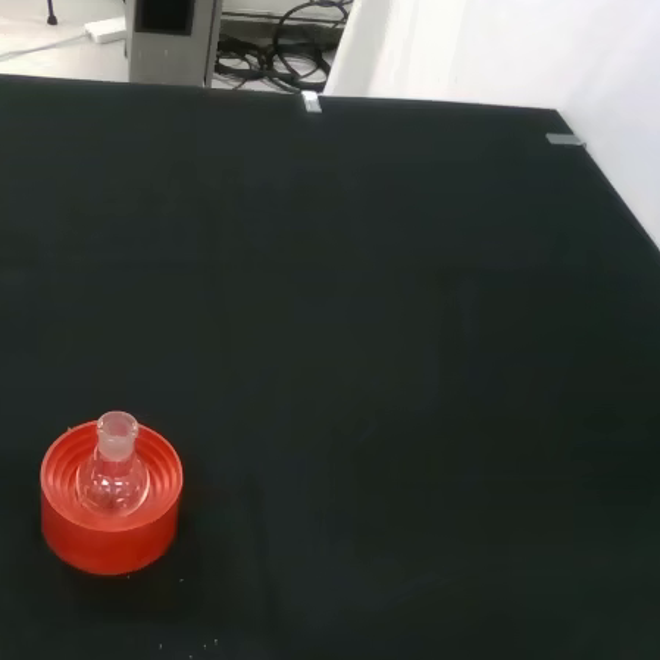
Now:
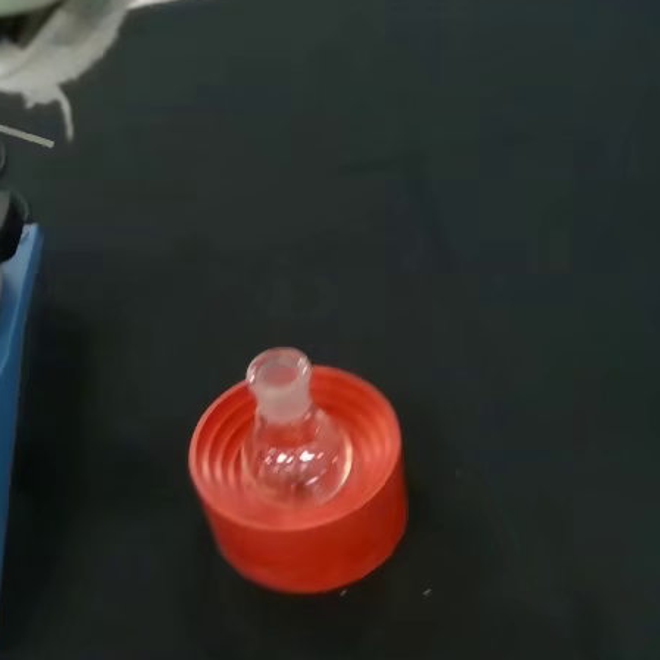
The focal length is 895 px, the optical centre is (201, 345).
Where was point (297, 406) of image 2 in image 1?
[124, 451]
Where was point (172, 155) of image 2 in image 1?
[28, 222]
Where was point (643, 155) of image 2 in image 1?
[360, 302]
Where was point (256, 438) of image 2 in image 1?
[90, 466]
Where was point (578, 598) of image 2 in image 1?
[272, 593]
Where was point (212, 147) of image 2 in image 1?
[61, 224]
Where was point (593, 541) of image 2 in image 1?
[286, 559]
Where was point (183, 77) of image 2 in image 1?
[40, 154]
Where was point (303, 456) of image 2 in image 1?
[118, 483]
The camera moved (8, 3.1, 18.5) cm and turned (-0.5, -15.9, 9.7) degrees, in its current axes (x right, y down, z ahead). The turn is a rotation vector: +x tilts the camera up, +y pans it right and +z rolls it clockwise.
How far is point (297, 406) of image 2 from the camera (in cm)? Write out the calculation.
In image 1: (124, 451)
Lens distortion: small
Without the rotation = (124, 451) rotated by (0.5, 15.9, -9.7) degrees = (392, 435)
Shift in x = 392 - 297 = 95 px
Pixels from centre = 392 - 201 = 191 px
Depth = (focal length * move right - pixels from centre * move ahead) / shift = (895 * 8 - 191 * 18.5) / 95 = (7160 - 3533.5) / 95 = 3626.5 / 95 = 38.2 cm
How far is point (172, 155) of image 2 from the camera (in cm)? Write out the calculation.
In image 1: (28, 222)
Lens distortion: small
Without the rotation = (28, 222) rotated by (0.5, 15.9, -9.7) degrees = (259, 226)
Shift in x = 259 - 172 = 87 px
Pixels from centre = 259 - 201 = 58 px
Depth = (focal length * move right - pixels from centre * move ahead) / shift = (895 * 8 - 58 * 18.5) / 87 = (7160 - 1073) / 87 = 6087 / 87 = 70.0 cm
